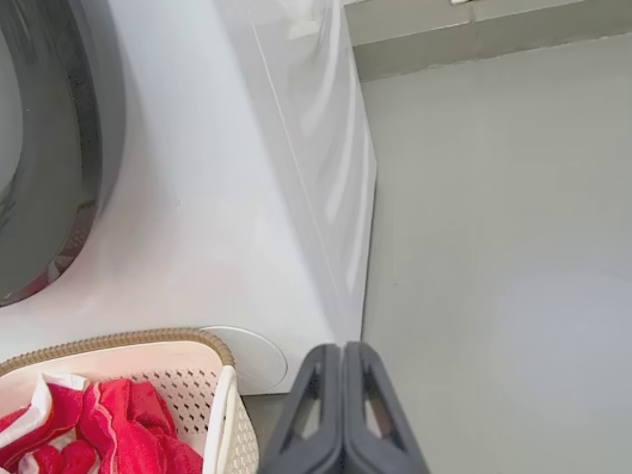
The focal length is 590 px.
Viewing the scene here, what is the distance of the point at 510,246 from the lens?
781 mm

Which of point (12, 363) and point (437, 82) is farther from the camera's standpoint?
point (437, 82)

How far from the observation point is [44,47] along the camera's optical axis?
362 mm

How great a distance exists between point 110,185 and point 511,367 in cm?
44.7

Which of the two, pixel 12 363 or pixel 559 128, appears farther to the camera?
pixel 559 128

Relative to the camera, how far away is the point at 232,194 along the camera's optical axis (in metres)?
0.47

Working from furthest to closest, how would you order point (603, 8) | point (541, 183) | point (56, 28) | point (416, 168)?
point (603, 8) → point (416, 168) → point (541, 183) → point (56, 28)

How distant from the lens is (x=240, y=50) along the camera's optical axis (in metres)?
0.42

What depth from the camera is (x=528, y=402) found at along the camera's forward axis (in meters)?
0.58

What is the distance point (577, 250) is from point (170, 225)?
0.52 m

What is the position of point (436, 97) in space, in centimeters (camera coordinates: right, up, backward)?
(22.9, 26.4, -116.0)

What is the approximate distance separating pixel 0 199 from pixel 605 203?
2.363ft

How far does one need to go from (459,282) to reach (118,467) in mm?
461

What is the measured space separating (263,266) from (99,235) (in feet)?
0.47

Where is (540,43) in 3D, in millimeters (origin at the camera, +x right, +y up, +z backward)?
(440, 378, -1199)

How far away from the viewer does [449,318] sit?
0.71m

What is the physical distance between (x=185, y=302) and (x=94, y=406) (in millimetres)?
145

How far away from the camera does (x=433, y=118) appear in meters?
1.10

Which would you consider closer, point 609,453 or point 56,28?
point 56,28

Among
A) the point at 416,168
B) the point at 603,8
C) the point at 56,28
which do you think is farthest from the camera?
the point at 603,8

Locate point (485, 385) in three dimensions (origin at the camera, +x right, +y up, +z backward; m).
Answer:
(0.182, -0.160, -0.615)

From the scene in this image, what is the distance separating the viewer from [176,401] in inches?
24.39

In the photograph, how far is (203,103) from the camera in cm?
42.5
